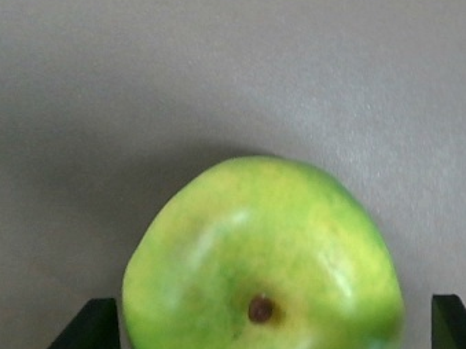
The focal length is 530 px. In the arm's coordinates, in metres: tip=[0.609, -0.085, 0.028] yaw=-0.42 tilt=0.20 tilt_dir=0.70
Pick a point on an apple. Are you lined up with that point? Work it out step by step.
Apple: pixel (263, 297)
Spot straight below the gripper: (276, 307)
Gap right in the picture ≈ -0.004 m
Gap up in the picture ≈ 0.015 m
Picture right, in the arm's axes = (cos(yaw), sin(yaw)) = (cos(-0.42), sin(-0.42)) = (0.913, -0.408)
Picture up, in the arm's axes = (-sin(yaw), cos(yaw)) = (0.408, 0.913)
Move = gap right * picture right + gap up * picture up = -0.004 * (0.913, -0.408) + 0.015 * (0.408, 0.913) = (0.002, 0.015) m
Goal = tip + move = (0.609, -0.085) + (0.002, 0.015) = (0.611, -0.070) m
Distance to move = sqrt(0.002^2 + 0.015^2) = 0.015 m
Lined up (within 0.02 m)? 0.015 < 0.02, so yes
